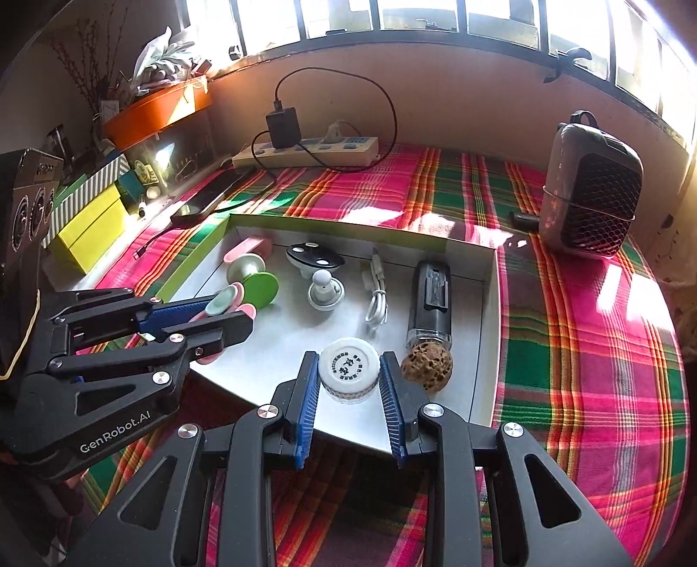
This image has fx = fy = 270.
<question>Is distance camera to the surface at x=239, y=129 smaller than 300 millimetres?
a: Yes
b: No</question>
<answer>b</answer>
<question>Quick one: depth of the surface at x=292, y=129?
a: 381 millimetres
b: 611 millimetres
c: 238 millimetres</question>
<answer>a</answer>
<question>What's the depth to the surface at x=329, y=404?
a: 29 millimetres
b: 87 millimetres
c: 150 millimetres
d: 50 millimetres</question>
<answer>c</answer>
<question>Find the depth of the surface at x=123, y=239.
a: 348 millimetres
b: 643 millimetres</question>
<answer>a</answer>
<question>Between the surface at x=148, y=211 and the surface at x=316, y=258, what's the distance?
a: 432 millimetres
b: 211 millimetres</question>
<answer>a</answer>
